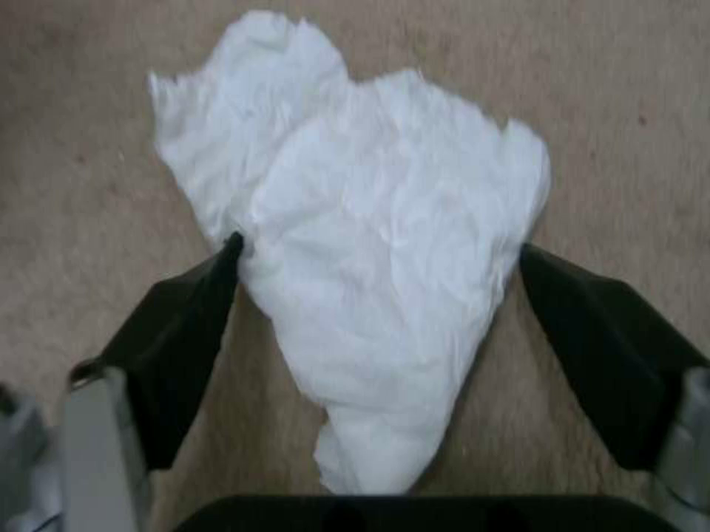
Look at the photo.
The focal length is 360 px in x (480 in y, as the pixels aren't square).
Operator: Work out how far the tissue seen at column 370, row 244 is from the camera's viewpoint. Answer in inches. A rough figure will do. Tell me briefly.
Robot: 5 in or so.
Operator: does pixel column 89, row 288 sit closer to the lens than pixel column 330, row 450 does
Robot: No
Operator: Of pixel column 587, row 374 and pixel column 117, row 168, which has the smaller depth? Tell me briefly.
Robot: That would be pixel column 587, row 374.
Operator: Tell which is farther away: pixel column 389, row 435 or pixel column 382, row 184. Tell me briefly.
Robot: Pixel column 382, row 184 is the farther one.
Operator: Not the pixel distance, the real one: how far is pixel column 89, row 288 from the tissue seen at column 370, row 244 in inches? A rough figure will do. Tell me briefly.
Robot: Looks like 5 in.
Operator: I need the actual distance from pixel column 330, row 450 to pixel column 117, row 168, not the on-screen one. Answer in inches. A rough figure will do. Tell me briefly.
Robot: roughly 5 in
